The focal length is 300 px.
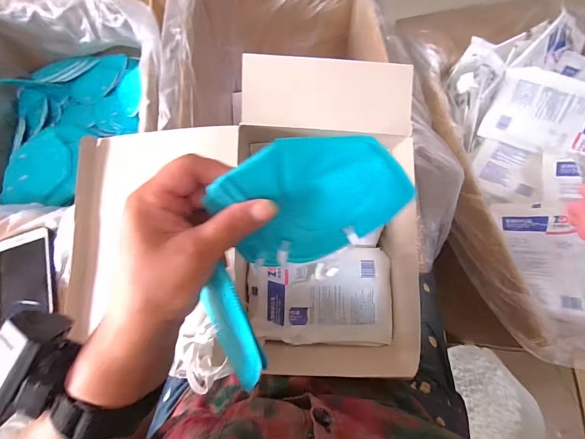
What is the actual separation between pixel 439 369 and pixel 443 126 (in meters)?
0.416

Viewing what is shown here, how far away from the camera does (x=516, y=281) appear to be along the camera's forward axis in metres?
0.458

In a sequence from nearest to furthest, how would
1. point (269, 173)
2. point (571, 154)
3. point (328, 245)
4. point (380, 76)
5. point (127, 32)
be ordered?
point (269, 173) < point (328, 245) < point (380, 76) < point (571, 154) < point (127, 32)

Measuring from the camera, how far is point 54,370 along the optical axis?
196 mm

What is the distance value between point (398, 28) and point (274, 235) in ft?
2.382

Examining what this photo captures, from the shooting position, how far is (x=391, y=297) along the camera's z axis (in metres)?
0.407

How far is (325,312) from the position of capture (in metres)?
0.407

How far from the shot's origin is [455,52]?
0.617 m

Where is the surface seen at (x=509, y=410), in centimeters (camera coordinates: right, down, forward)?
(49.3, 43.2, 68.1)

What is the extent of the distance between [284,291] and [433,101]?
470 mm

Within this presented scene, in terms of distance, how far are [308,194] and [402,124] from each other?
0.615 ft

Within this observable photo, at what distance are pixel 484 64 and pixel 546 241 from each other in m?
0.318

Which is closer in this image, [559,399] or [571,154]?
[571,154]

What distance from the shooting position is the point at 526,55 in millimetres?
513

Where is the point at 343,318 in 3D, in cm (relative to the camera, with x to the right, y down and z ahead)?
(6.9, 13.3, 40.7)

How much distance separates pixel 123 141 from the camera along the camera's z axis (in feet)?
1.236

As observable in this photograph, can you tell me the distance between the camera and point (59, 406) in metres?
0.197

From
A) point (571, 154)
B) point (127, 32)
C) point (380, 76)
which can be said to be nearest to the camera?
point (380, 76)

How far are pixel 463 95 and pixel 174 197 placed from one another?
0.656m

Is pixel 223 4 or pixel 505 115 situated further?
pixel 223 4

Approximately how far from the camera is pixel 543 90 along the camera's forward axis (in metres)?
0.491

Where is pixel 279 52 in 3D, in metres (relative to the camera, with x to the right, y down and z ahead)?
(-0.038, -0.496, 0.897)

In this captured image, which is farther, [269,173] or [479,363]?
[479,363]
